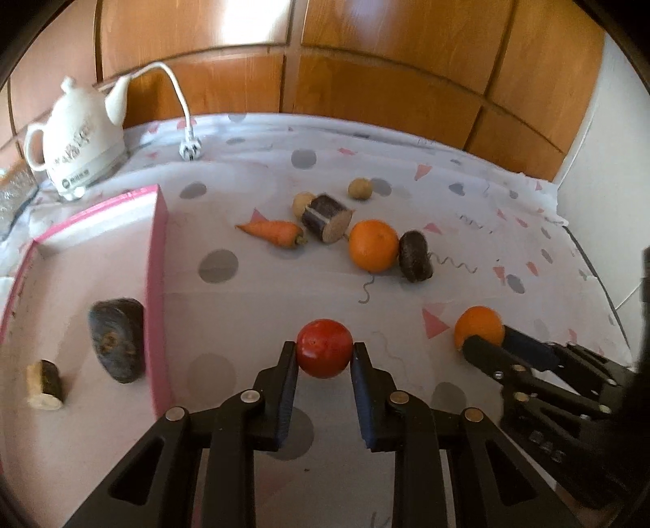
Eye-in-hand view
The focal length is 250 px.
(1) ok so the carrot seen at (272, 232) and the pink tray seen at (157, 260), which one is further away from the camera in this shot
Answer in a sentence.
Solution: Of the carrot seen at (272, 232) and the pink tray seen at (157, 260), the one with the larger depth is the carrot.
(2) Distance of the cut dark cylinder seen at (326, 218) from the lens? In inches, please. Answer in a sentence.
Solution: Measured from the camera, the cut dark cylinder seen at (326, 218) is 7.3 inches away.
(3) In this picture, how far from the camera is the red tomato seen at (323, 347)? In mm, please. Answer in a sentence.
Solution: Seen from the camera, the red tomato seen at (323, 347) lies at a depth of 108 millimeters.
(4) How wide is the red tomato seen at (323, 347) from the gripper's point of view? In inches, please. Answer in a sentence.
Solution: The red tomato seen at (323, 347) is approximately 1.0 inches in width.
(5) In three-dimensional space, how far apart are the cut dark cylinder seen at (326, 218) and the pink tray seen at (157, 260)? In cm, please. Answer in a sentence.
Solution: A straight line from the cut dark cylinder seen at (326, 218) to the pink tray seen at (157, 260) would be 13.0 centimeters long.
